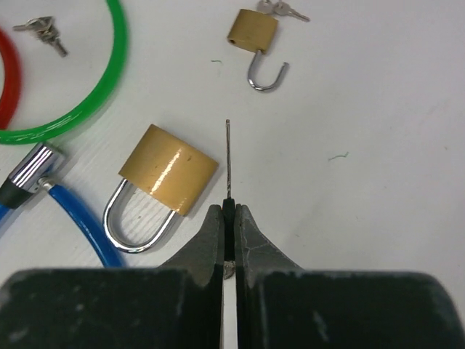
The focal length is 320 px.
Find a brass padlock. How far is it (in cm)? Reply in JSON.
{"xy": [168, 169], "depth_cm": 24.7}
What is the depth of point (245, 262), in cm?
8.1
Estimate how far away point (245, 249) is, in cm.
9.2
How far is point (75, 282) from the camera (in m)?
0.03
